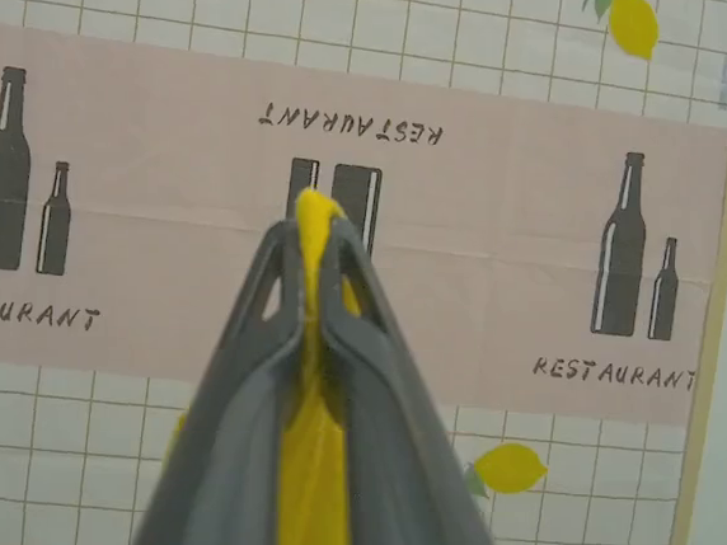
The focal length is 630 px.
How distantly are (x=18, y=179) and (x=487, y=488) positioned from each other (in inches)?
20.57

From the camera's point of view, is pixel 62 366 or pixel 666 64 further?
pixel 666 64

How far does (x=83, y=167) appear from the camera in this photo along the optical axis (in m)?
0.512

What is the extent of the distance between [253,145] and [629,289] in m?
0.392

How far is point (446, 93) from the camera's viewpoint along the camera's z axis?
57.4 cm

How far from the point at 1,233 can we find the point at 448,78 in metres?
0.426

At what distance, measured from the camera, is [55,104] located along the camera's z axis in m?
0.498

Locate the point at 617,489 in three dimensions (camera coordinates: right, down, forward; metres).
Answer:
(0.247, 0.212, 0.668)

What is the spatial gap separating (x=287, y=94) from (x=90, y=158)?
0.184 m

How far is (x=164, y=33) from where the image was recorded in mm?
508

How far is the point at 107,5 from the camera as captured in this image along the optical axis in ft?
1.618

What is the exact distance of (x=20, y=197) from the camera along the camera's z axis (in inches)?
19.84

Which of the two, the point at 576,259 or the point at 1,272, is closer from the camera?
the point at 1,272

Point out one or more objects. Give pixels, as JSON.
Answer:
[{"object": "garment", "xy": [314, 510]}]

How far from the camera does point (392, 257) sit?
23.03 inches

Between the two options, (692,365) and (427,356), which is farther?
(692,365)

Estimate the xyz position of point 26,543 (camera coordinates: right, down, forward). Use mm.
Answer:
(-306, 247, 554)

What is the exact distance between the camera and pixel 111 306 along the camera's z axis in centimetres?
53.7
